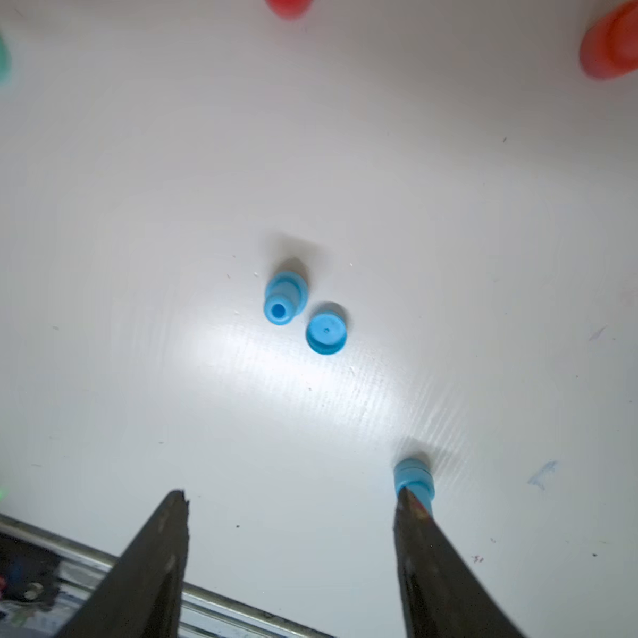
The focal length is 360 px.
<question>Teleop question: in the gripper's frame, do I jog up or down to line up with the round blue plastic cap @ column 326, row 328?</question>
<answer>The gripper should go down.</answer>
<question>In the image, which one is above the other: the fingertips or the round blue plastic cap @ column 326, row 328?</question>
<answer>In the image, the round blue plastic cap @ column 326, row 328 is above the fingertips.</answer>
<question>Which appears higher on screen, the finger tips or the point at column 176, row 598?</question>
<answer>The finger tips are higher in the photo.</answer>
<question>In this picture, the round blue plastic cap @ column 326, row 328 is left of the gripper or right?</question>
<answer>Right, no doubt.</answer>
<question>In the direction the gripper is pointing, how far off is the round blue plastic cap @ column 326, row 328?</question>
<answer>Approximately 141 mm.</answer>
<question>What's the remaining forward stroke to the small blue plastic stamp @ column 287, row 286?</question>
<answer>135 mm more.</answer>
